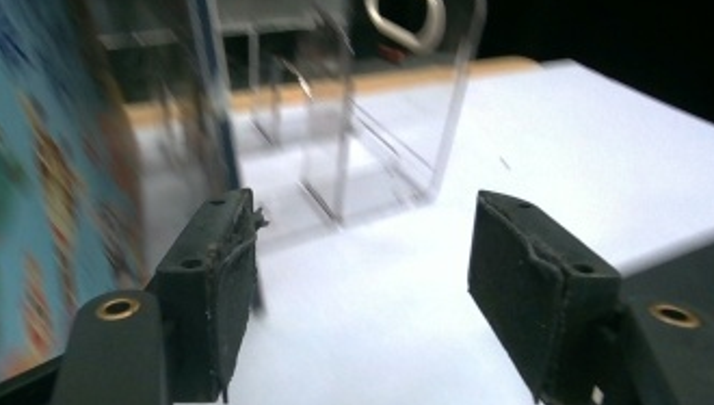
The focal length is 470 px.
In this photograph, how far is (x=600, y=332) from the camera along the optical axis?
7.3 cm

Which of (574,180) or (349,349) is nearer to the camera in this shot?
(349,349)

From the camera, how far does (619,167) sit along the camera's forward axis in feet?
1.328

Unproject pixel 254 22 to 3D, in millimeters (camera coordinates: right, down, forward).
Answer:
(-72, -126, 323)

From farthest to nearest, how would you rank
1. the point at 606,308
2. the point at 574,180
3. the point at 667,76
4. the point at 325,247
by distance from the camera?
1. the point at 667,76
2. the point at 574,180
3. the point at 325,247
4. the point at 606,308

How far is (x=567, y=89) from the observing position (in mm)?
530

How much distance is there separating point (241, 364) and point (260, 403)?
0.022m

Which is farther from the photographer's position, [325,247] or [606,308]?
[325,247]

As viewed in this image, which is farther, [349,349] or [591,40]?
[591,40]

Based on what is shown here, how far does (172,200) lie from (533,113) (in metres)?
0.349

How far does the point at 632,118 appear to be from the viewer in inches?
19.26

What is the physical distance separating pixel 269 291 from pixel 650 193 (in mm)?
304

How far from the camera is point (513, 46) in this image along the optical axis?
149.6cm

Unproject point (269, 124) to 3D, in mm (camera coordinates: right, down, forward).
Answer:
(-73, -65, 386)

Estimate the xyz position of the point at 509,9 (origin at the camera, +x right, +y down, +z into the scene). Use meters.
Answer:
(0.457, -0.582, 1.452)

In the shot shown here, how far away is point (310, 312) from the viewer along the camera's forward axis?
247 millimetres

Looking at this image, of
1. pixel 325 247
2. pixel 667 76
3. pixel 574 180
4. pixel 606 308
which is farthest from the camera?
pixel 667 76

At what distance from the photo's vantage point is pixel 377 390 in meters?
0.217

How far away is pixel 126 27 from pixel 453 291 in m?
0.257

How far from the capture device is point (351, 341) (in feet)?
0.778

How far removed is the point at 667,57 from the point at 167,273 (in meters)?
1.551

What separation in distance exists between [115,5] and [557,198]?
1.079 ft

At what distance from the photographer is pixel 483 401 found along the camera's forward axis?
0.221 m
